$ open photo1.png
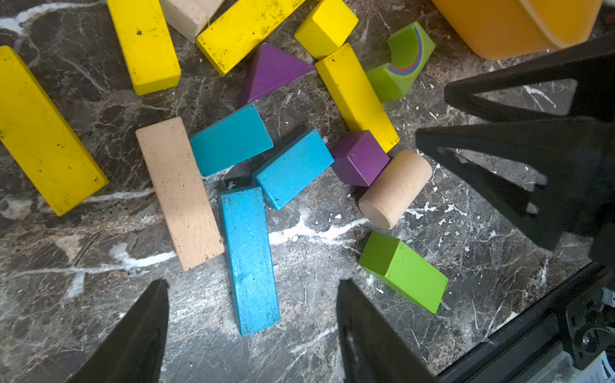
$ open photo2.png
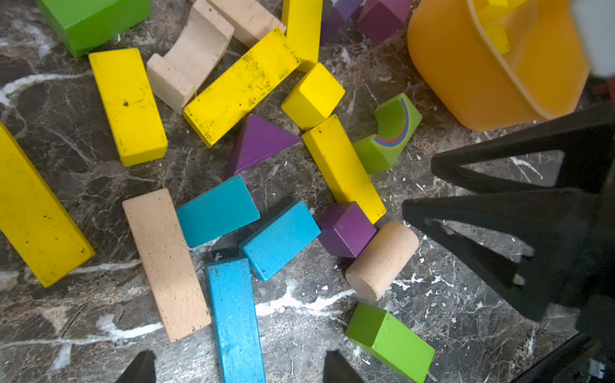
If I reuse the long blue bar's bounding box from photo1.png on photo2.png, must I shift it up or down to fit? Down.
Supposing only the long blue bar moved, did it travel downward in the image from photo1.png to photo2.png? Yes.
